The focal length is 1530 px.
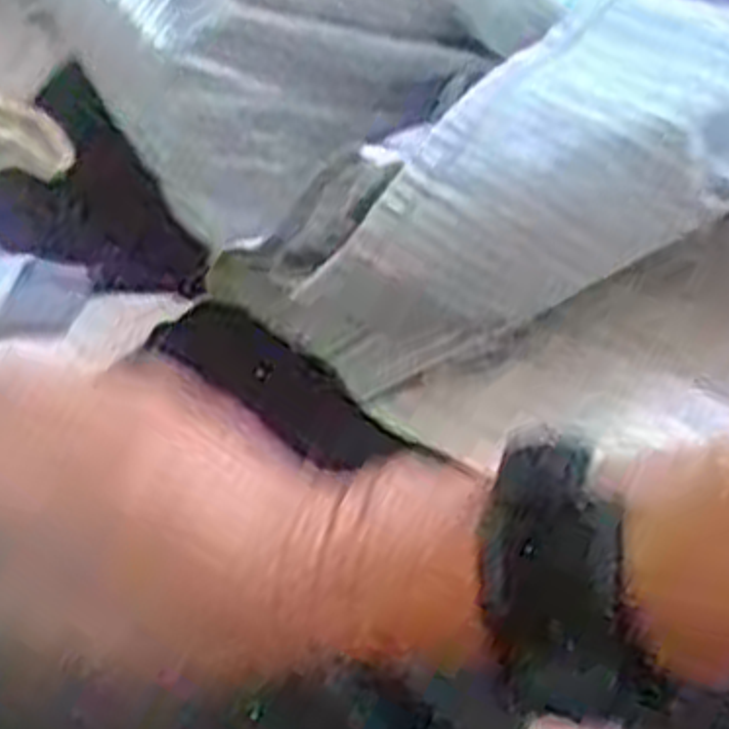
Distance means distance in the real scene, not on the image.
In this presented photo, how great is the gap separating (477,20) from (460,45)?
0.034 ft

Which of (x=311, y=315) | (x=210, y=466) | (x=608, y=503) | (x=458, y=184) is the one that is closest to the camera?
(x=608, y=503)

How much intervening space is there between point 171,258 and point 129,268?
0.017m

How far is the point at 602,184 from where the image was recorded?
51.8 centimetres

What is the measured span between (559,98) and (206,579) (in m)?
0.208

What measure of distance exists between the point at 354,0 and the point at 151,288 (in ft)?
0.423

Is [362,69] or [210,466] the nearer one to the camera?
[210,466]

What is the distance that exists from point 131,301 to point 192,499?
185 mm

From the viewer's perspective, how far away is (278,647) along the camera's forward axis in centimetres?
40.3

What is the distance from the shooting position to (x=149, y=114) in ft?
1.900

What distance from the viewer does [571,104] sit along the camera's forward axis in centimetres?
51.5

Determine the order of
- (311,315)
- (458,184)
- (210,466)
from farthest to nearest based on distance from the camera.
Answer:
(311,315) > (458,184) > (210,466)

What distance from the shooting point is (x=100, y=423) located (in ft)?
1.412

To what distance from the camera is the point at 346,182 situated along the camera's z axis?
20.45 inches

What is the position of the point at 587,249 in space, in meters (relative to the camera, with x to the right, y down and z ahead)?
(0.073, -0.037, 0.519)

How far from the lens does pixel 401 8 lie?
567mm

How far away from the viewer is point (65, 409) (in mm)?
432

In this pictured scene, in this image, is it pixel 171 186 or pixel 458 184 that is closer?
pixel 458 184

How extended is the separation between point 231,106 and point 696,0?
16.4 cm

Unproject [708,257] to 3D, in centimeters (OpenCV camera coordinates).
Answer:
(11.4, -3.5, 52.9)

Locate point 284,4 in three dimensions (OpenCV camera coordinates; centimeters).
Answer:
(-3.0, -13.0, 57.2)

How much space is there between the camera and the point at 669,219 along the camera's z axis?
0.528 metres

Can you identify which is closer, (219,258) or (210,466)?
(210,466)
